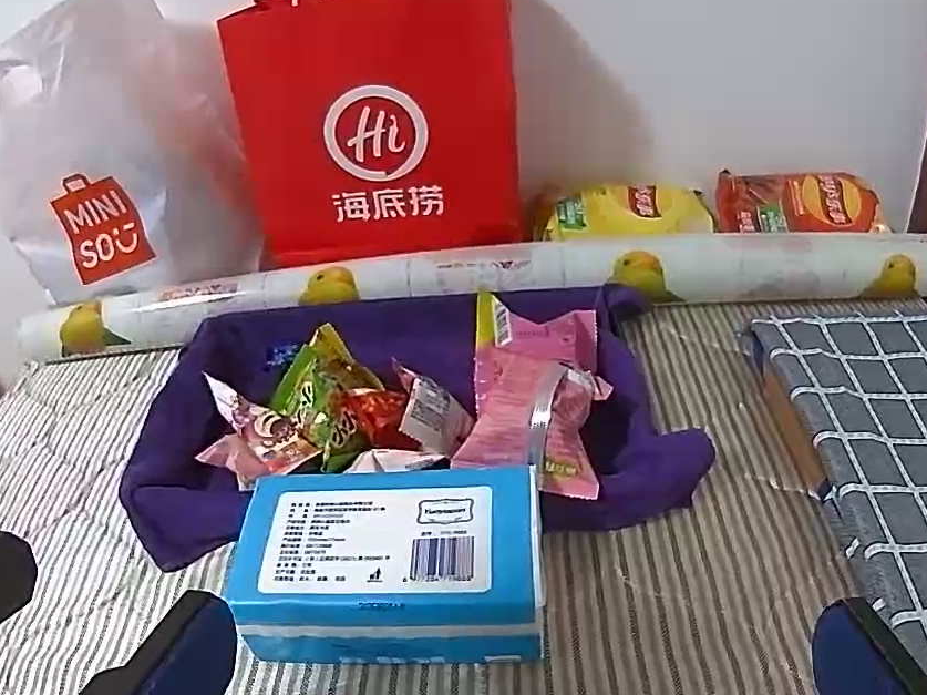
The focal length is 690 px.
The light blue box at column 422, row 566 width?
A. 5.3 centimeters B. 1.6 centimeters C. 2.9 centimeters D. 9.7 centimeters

D

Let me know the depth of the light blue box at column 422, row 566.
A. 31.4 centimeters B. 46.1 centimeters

A

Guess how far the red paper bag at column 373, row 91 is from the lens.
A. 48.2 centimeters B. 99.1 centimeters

A

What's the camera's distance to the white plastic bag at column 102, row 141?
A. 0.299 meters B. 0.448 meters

B

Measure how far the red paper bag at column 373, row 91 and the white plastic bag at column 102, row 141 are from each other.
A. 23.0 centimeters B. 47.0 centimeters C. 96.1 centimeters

A

